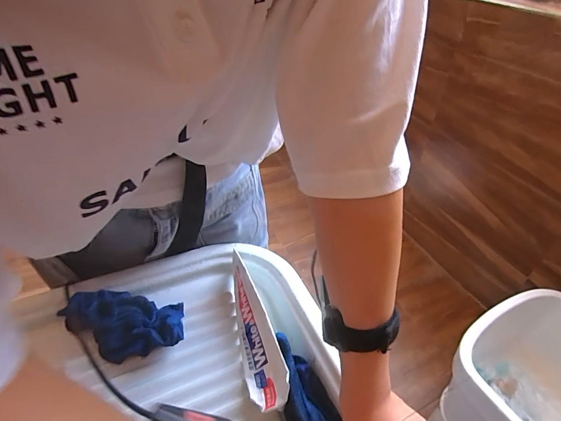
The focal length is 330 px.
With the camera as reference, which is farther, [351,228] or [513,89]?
[513,89]

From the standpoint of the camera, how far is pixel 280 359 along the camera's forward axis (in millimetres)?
371

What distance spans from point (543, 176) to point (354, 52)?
1.117 meters

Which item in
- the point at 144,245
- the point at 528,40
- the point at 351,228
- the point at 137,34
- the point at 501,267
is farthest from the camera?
the point at 501,267

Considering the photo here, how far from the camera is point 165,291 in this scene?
46.5cm

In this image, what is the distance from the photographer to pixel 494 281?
1.250 m

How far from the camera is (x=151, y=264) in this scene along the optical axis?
46.8 centimetres

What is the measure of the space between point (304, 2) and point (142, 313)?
14.98 inches

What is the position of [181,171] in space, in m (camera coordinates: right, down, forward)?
(-0.106, -0.042, 0.366)

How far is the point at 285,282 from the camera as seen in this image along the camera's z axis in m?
0.449

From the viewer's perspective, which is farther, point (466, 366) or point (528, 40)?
point (528, 40)

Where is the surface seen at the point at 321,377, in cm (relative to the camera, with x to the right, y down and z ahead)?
(4.6, 18.6, 37.0)

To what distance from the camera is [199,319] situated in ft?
1.434

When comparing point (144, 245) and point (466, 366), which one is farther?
point (466, 366)

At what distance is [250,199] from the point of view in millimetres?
494

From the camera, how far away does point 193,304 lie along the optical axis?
451mm

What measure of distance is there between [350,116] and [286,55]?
2.13 inches

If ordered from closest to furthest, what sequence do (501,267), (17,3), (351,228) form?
(17,3) < (351,228) < (501,267)

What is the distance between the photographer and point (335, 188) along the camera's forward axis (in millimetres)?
221

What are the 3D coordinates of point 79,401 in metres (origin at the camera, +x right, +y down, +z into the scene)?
(-0.130, 0.125, 0.226)

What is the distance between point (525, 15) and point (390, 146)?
113.1 cm

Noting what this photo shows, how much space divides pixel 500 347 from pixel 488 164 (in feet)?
1.997

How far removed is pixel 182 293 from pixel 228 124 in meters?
0.283
